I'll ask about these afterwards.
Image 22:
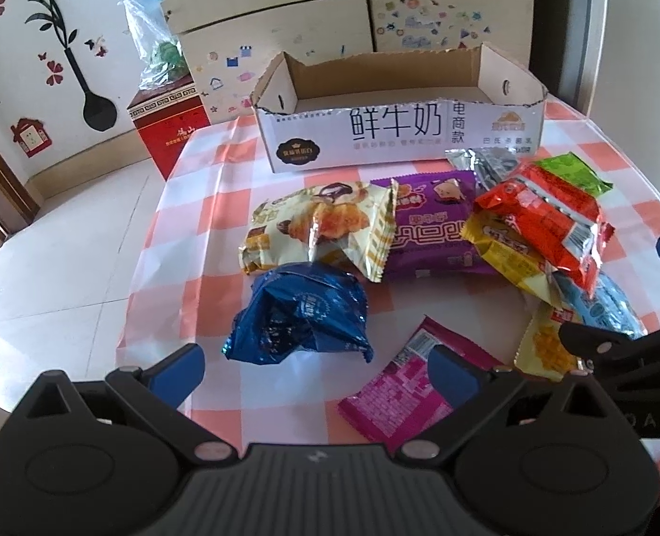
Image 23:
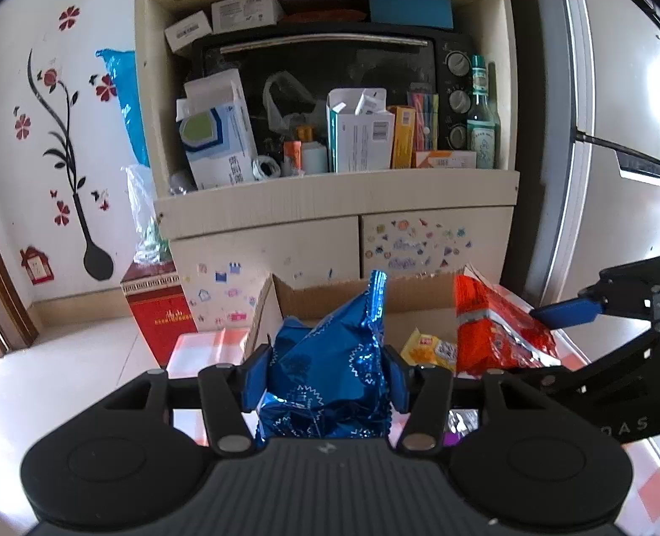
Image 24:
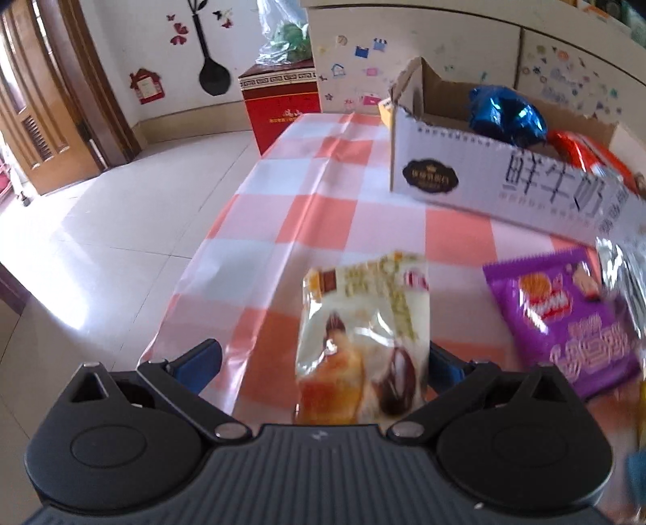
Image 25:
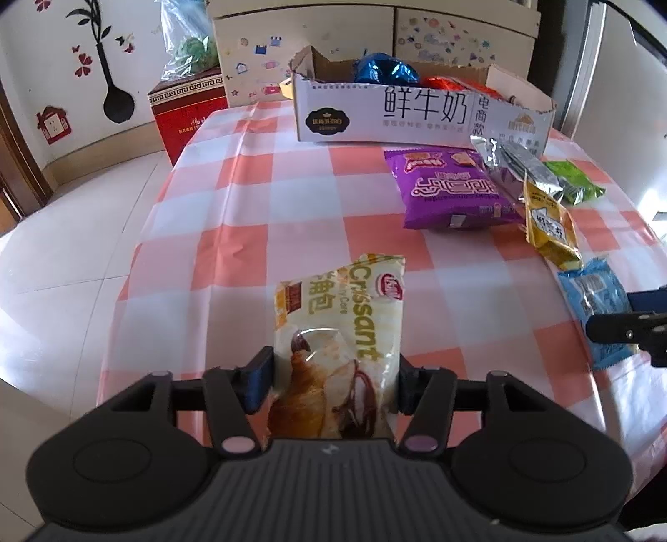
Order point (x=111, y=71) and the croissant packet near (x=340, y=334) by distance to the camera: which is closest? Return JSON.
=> {"result": "croissant packet near (x=340, y=334)"}
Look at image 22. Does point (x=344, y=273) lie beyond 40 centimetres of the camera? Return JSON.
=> {"result": false}
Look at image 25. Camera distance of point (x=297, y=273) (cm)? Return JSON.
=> {"result_cm": 19.9}
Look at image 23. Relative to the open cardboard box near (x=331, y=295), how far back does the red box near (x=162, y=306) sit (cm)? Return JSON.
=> {"result_cm": 18.3}
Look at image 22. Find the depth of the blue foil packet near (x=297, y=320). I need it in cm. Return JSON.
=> {"result_cm": 18.4}
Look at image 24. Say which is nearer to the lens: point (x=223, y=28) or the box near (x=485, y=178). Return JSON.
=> {"result": "box near (x=485, y=178)"}
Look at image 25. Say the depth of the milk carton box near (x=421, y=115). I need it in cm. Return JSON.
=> {"result_cm": 26.3}
